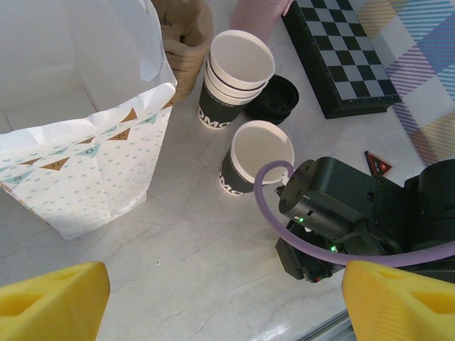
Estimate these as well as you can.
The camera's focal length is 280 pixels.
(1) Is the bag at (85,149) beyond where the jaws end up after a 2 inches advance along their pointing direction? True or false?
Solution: True.
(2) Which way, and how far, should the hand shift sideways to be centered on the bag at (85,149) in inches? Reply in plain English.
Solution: It's 3.5 inches left.
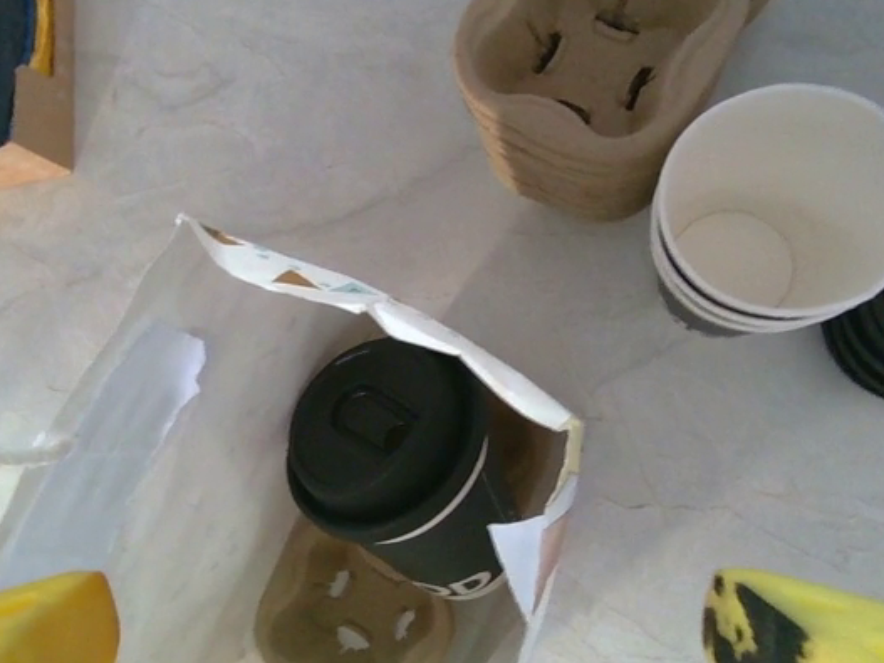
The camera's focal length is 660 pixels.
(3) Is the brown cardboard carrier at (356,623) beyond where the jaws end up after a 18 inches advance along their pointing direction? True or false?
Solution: False.
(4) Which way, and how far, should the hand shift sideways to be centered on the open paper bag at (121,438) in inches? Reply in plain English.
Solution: It's 3.2 inches left.
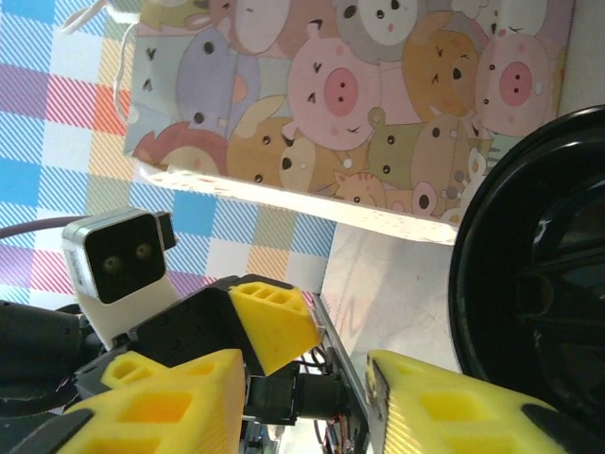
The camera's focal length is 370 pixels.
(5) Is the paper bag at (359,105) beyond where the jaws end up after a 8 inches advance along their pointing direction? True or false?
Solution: False.
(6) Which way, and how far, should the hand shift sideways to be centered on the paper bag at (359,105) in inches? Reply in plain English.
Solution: It's 1.3 inches right.
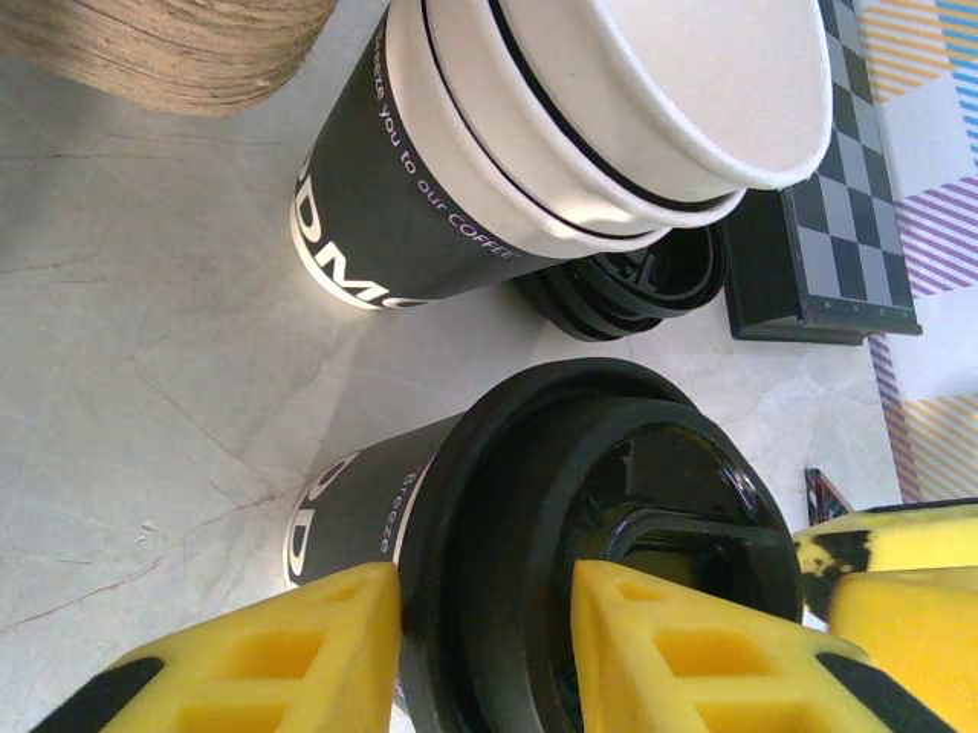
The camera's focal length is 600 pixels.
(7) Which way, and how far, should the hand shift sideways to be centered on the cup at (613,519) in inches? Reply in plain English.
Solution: It's 0.8 inches right.
